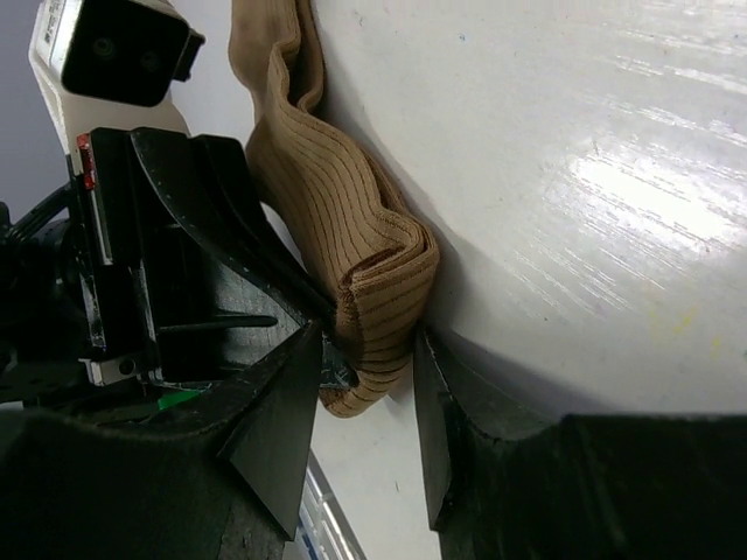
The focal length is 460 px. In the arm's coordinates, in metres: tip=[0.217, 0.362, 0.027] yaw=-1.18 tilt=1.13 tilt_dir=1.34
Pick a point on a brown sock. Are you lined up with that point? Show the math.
Brown sock: at (364, 245)
Going straight down, the gripper lands at: (410, 323)
Gap right in the image ≈ -0.009 m
Gap up in the image ≈ 0.028 m
Image right, in the arm's axes = (cos(yaw), sin(yaw)) = (cos(-1.18), sin(-1.18)) = (0.381, -0.925)
Image up, in the arm's axes = (-sin(yaw), cos(yaw)) = (0.925, 0.381)
Move = gap right · image right + gap up · image up = -0.009 · (0.381, -0.925) + 0.028 · (0.925, 0.381) = (0.022, 0.019) m
Target = tip + move = (0.217, 0.362) + (0.022, 0.019) = (0.239, 0.381) m
Distance to move = √(0.022² + 0.019²) = 0.029 m
Lined up (within 0.02 m)? 0.029 ≥ 0.02, so no
